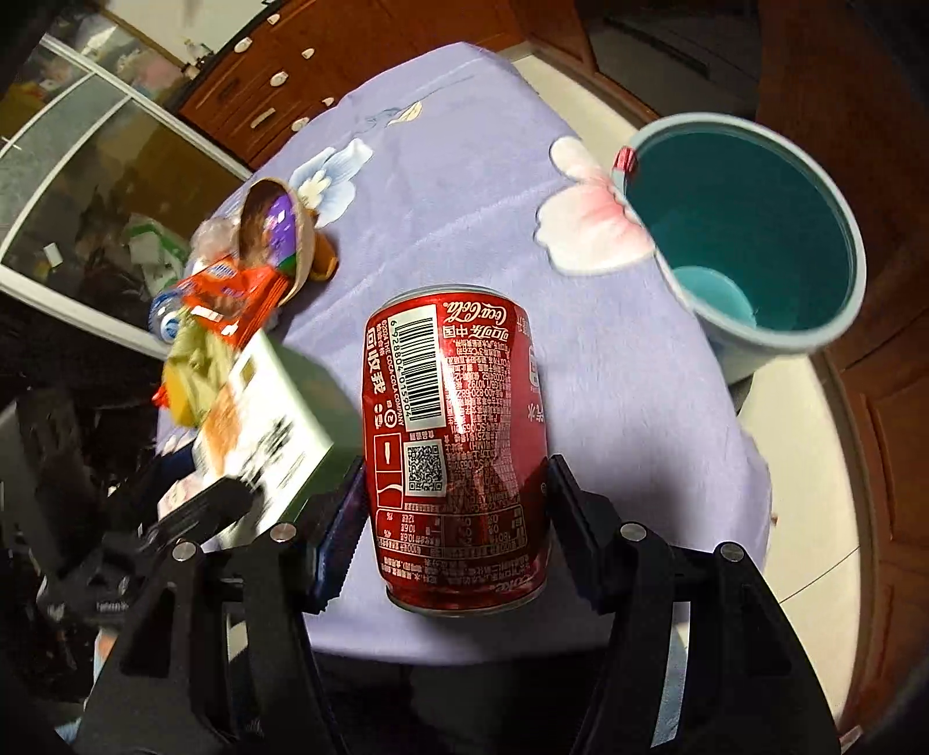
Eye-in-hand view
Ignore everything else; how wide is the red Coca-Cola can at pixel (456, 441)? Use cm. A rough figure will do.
About 5 centimetres
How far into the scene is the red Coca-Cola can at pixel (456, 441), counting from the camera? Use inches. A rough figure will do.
About 4 inches
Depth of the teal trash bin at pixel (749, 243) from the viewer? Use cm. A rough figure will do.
About 30 centimetres
